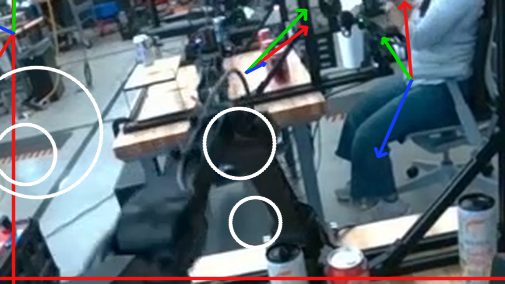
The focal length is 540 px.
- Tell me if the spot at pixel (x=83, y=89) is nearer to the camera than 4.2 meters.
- No.
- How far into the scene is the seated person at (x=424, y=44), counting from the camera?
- 2.01 meters.
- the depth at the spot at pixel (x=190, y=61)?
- 2.55 meters.
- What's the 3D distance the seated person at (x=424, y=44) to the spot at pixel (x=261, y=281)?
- 1.36 meters.
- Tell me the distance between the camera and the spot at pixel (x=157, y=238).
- 0.44 meters.
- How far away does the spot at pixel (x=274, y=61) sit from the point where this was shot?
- 2.19 meters.
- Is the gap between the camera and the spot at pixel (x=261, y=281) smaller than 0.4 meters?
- No.
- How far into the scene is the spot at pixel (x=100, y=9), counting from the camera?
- 5.81 meters.
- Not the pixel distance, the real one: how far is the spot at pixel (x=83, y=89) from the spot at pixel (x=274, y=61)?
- 4.51 meters.
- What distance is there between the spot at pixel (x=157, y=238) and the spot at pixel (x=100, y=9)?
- 5.77 meters.
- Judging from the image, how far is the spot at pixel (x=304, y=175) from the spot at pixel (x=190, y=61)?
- 0.90 meters.
